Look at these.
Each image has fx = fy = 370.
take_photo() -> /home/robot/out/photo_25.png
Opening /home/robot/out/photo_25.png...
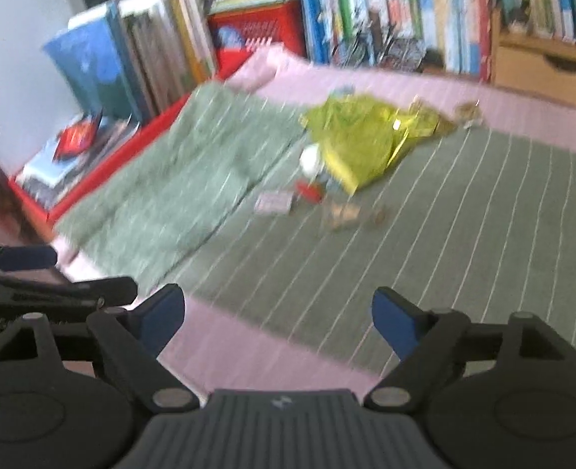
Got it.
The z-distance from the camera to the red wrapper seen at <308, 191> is 43.3cm.
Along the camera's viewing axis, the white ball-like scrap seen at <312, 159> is 42.6cm out.
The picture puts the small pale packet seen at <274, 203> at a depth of 43.5cm.
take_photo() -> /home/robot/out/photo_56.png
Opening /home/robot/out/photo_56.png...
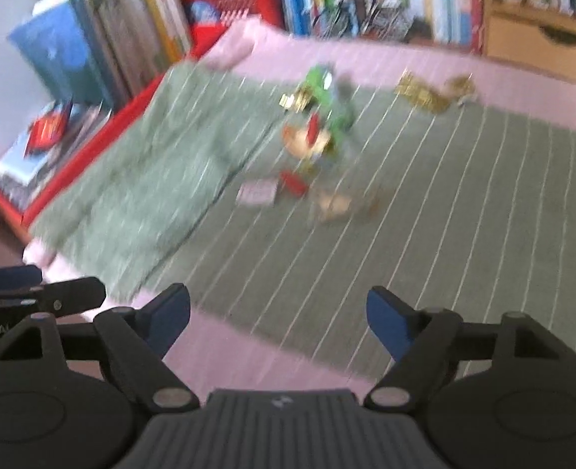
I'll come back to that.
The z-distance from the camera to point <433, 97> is 41.9cm.
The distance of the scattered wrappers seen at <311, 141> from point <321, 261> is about 15.9cm.
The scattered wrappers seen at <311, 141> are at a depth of 42.9cm.
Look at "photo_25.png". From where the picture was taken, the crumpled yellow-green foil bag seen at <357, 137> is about 42.3cm away.
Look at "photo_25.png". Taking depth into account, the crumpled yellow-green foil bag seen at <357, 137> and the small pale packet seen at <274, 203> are 12.5cm apart.
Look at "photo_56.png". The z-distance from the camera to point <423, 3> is 51.4cm.
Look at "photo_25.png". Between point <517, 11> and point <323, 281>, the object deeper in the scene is point <517, 11>.
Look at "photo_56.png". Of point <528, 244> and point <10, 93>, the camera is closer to point <528, 244>.
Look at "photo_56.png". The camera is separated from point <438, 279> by 30.4cm.
